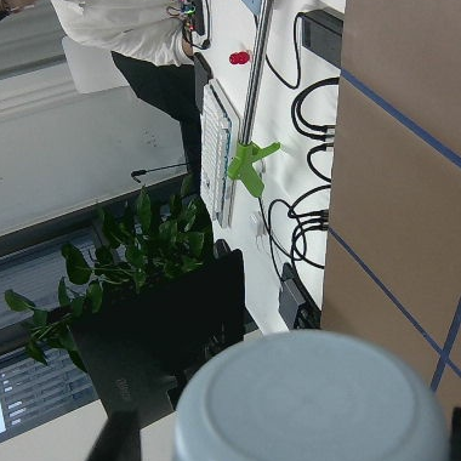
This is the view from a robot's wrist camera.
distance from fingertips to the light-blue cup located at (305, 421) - 0.045 m
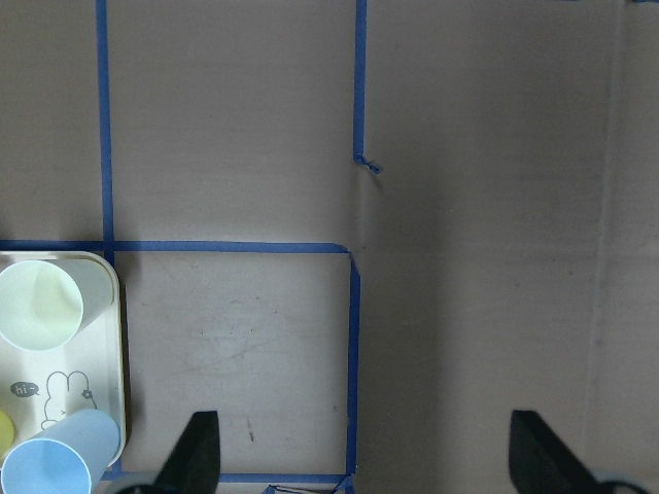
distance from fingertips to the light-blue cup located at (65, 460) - 0.427 m
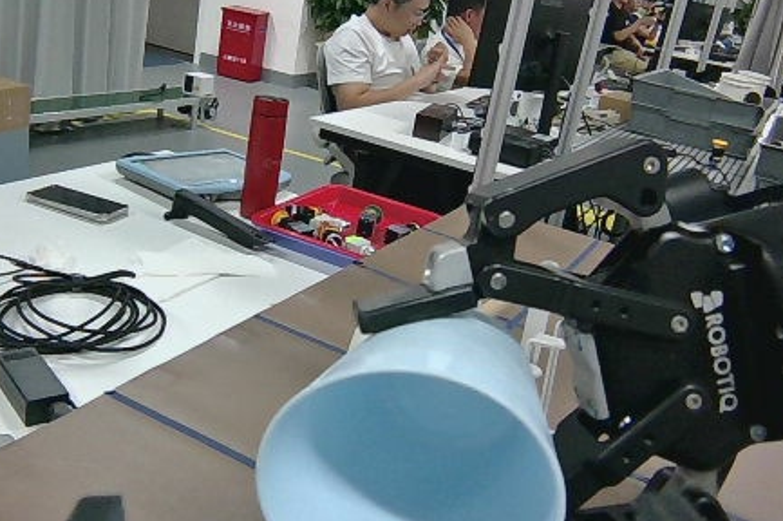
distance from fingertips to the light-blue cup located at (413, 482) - 0.128 m
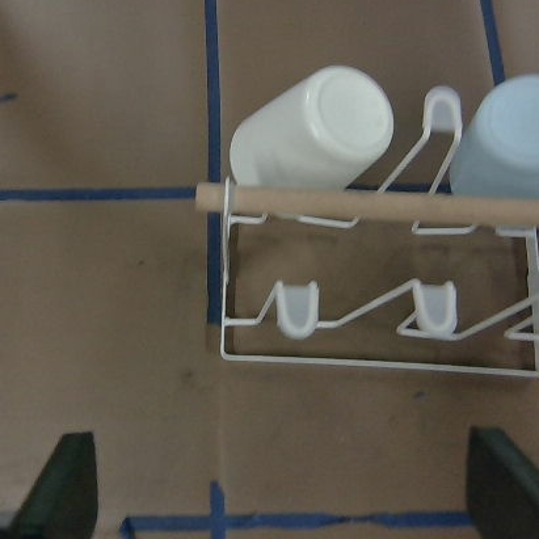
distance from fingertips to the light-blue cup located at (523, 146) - 0.234 m
